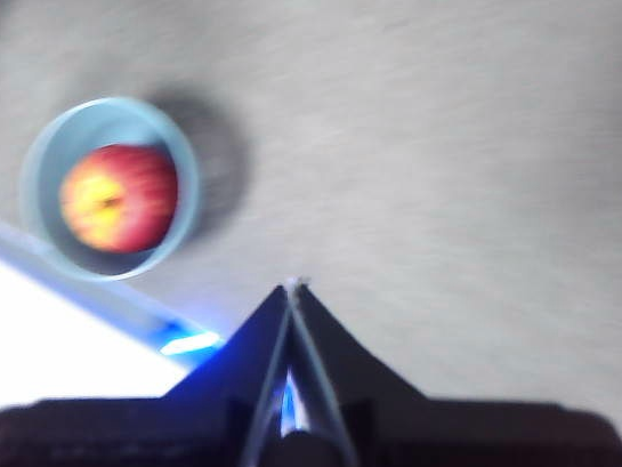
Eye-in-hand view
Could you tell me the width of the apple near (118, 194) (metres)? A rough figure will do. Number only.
0.07
